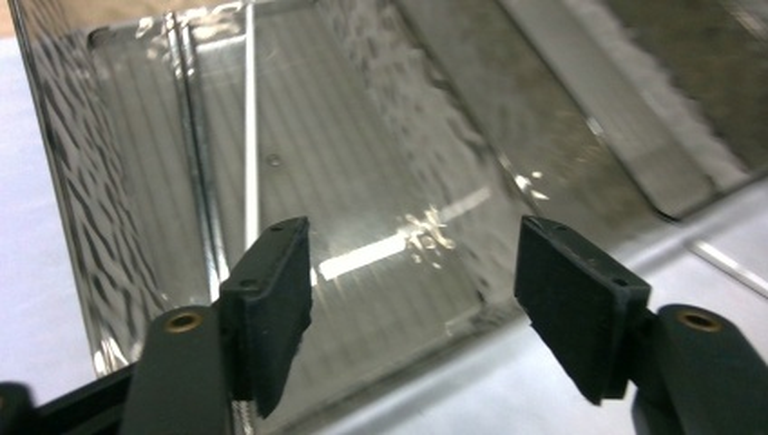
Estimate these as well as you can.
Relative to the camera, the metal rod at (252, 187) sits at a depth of twenty-one centimetres.
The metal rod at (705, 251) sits twenty-five centimetres from the camera.
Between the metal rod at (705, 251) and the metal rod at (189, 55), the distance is thirty-five centimetres.
